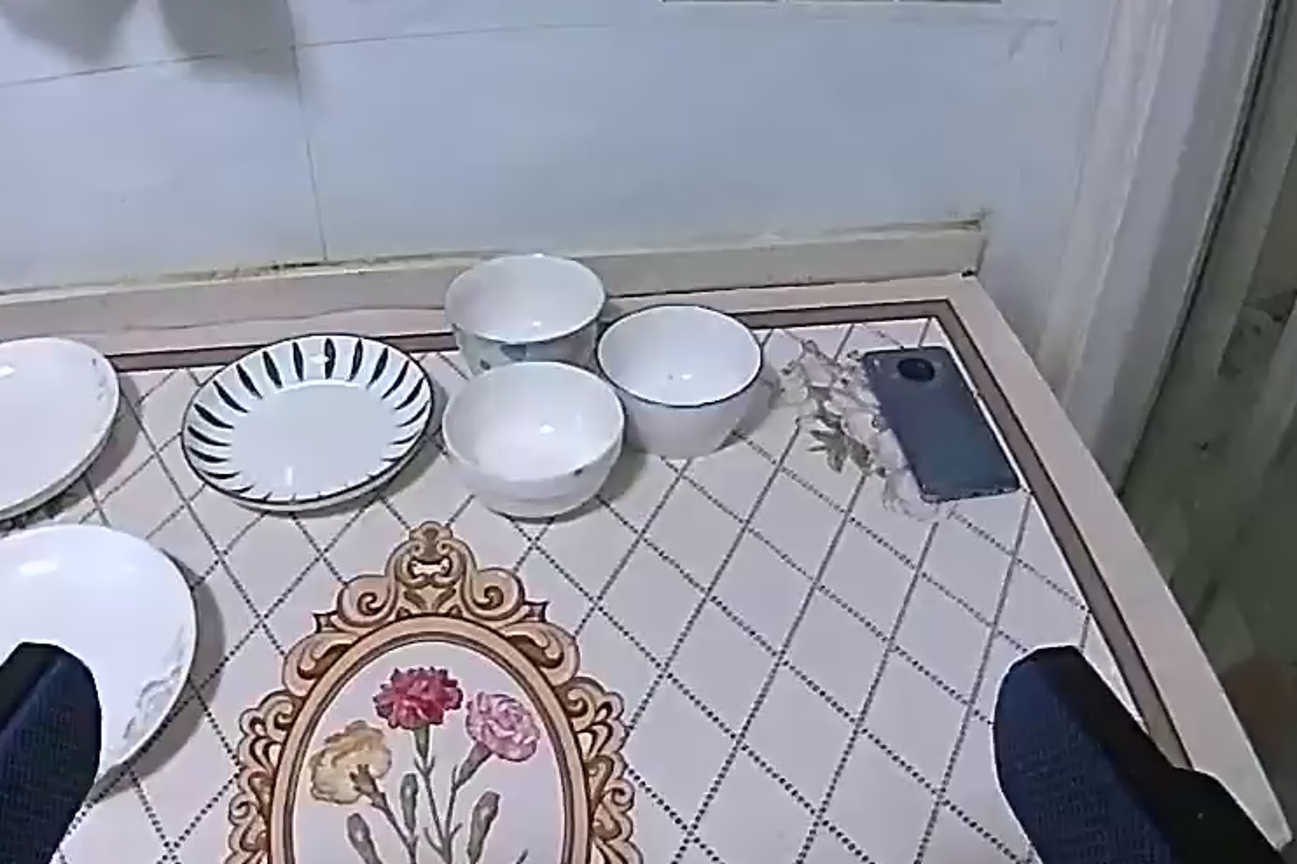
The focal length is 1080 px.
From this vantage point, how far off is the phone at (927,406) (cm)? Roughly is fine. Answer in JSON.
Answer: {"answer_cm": 74}
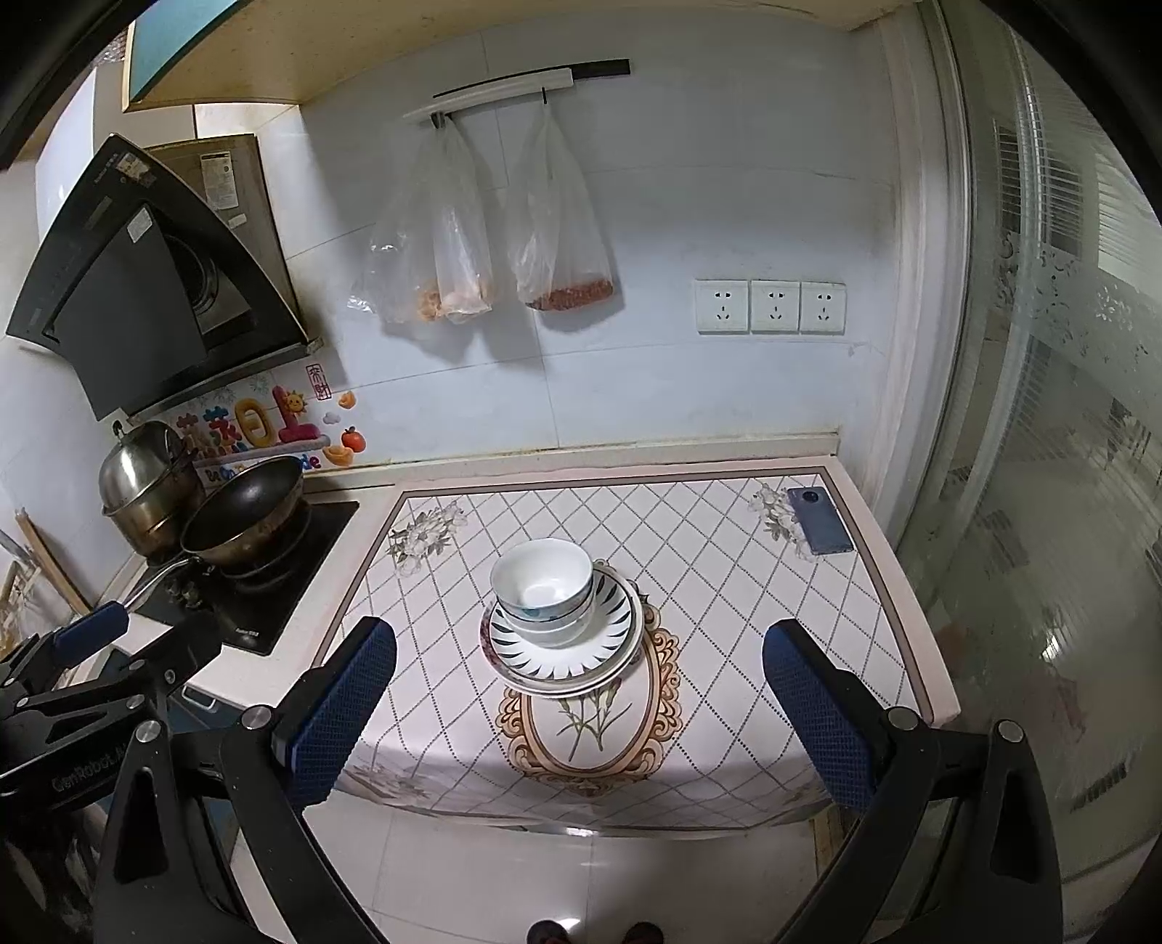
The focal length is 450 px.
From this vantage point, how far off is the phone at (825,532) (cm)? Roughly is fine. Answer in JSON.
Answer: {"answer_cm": 62}
